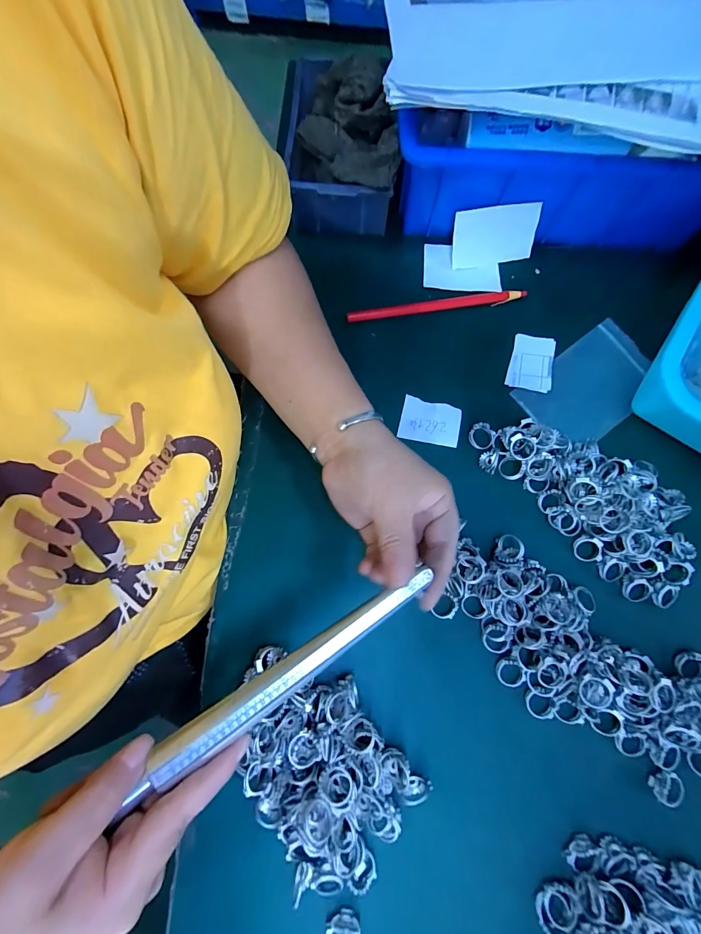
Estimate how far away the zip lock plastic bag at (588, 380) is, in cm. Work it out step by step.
Edge pixels: (537, 423), (637, 347)
True span parallel to the image plane ≈ 11.2 cm
Span in pixels = √((637 − 537)² + (423 − 347)²) = 126 px
Focal length ≈ 360 px
Depth = focal length × true span ÷ span in pixels = 360 × 11.2 ÷ 126 = 32.0 cm
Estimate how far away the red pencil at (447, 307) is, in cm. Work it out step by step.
Edge pixels: (346, 317), (527, 294)
True span parallel to the image plane ≈ 17.0 cm
Span in pixels = √((527 − 346)² + (317 − 294)²) = 182 px
Depth = focal length × true span ÷ span in pixels = 360 × 17.0 ÷ 182 = 33.6 cm
